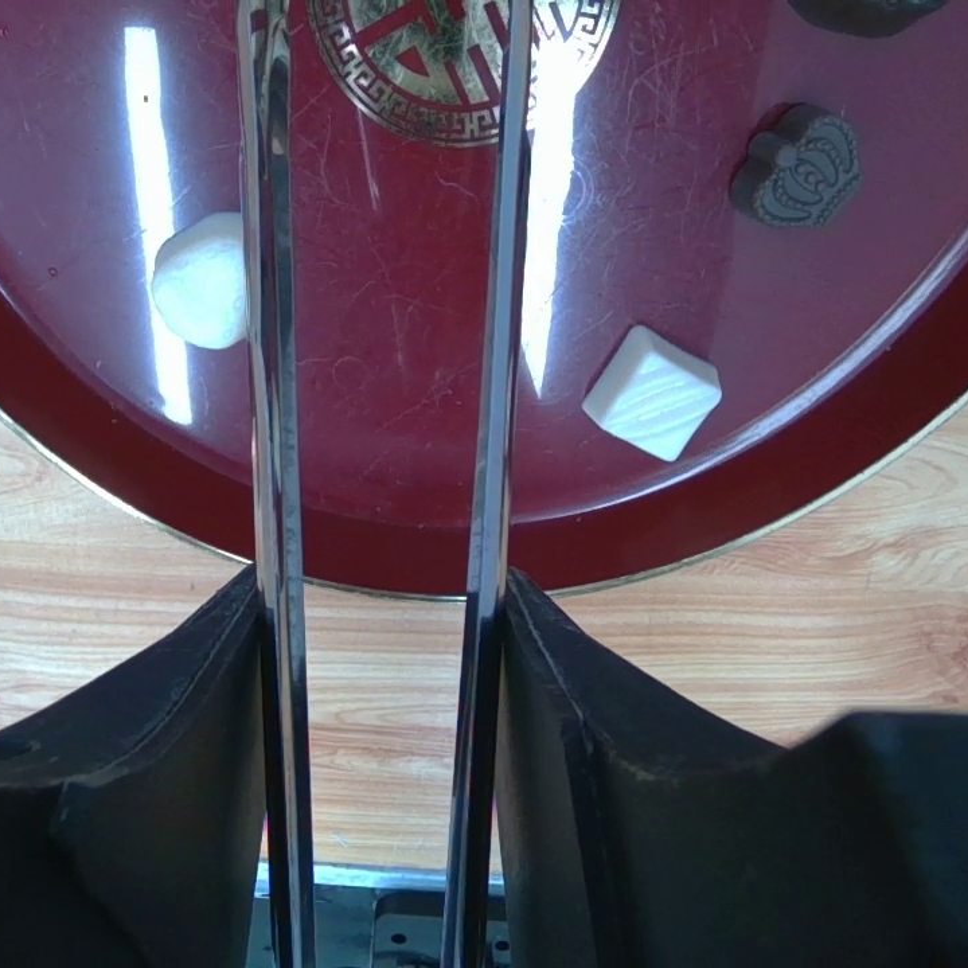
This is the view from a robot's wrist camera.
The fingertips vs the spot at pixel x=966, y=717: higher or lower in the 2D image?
Higher.
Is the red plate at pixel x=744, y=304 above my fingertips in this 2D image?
Yes.
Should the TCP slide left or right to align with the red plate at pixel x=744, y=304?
Right.
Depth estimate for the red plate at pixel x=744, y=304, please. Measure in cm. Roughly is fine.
22 centimeters.
